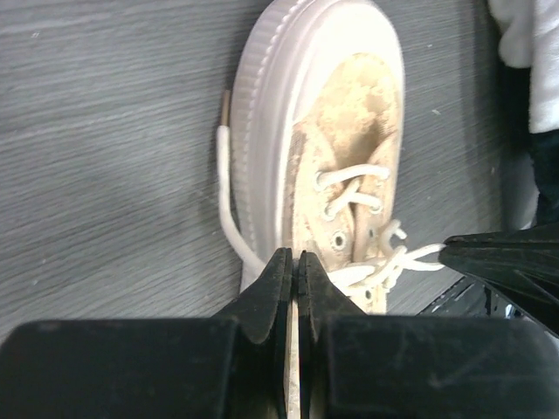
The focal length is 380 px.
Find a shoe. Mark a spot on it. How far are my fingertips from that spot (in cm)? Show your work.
Where the fingertips would meet: pixel (293, 257), depth ~ 14.9 cm
Shoe: pixel (314, 134), depth ~ 16.7 cm
Forward = object depth - fingertip depth = 16.7 - 14.9 = 1.8 cm
Right of the fingertips ~ 0.9 cm
Down from the fingertips ~ -5.2 cm
Total distance = sqrt(forward**2 + right**2 + down**2) = sqrt(1.8**2 + 0.9**2 + (-5.2)**2) = 5.6 cm
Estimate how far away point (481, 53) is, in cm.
32.6
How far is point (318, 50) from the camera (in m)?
0.159
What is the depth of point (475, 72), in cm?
32.6
